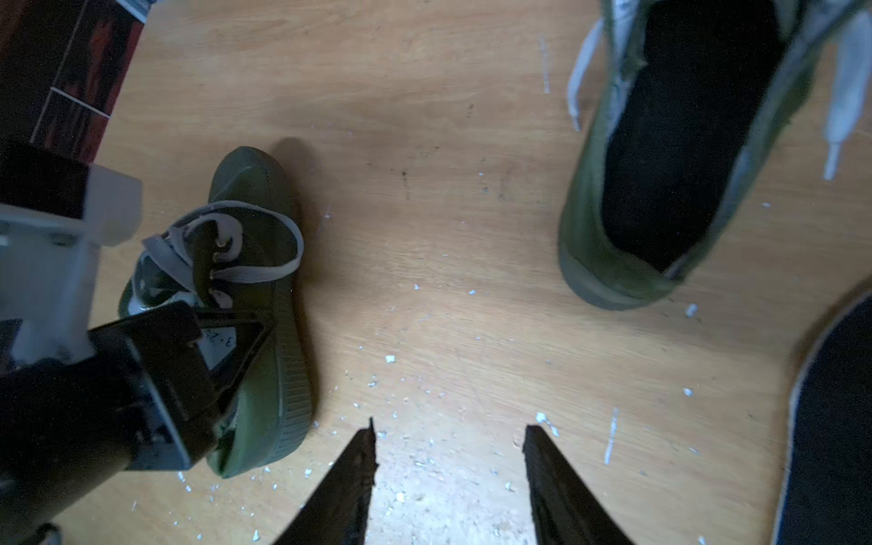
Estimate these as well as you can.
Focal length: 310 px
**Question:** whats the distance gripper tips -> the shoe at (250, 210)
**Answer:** 243 millimetres

